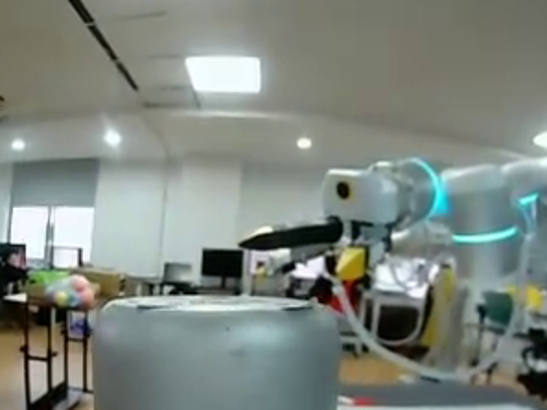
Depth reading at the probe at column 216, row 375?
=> Approximately 0.06 m
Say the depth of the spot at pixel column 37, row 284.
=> Approximately 1.84 m
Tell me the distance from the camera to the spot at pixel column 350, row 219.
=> Approximately 0.48 m
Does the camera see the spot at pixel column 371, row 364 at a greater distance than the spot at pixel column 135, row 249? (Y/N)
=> N
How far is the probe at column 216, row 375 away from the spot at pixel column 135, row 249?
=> Approximately 5.04 m
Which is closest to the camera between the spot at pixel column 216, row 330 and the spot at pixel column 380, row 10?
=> The spot at pixel column 216, row 330
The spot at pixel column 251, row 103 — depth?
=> Approximately 3.90 m
